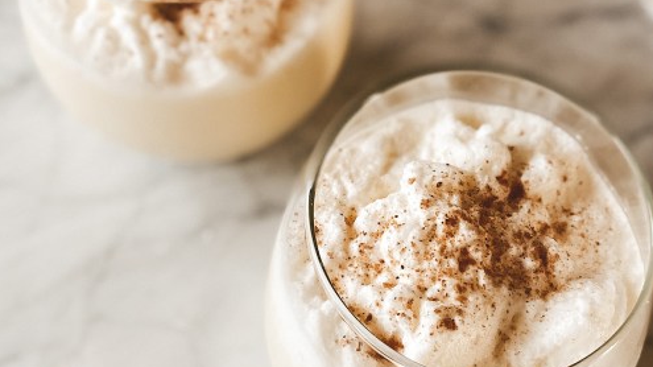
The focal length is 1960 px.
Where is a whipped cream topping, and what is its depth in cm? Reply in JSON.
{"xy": [476, 240], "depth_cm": 45.1}
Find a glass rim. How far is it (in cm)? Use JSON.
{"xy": [421, 366], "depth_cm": 42.4}
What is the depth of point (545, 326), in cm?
44.8
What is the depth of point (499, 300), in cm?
44.6
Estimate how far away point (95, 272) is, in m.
0.521
